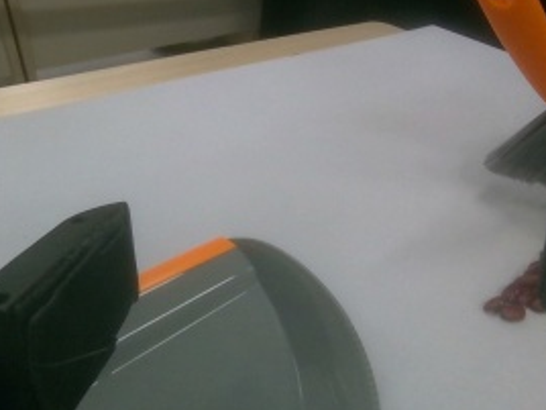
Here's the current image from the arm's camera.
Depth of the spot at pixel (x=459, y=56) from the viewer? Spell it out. five hundred sixty-one millimetres
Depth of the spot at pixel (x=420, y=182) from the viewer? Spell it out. three hundred twenty-one millimetres
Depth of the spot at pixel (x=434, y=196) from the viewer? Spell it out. three hundred nine millimetres
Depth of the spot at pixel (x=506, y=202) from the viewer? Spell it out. three hundred ten millimetres
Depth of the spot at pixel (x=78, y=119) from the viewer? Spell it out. three hundred forty-seven millimetres
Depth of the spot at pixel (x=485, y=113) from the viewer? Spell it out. four hundred twenty-eight millimetres
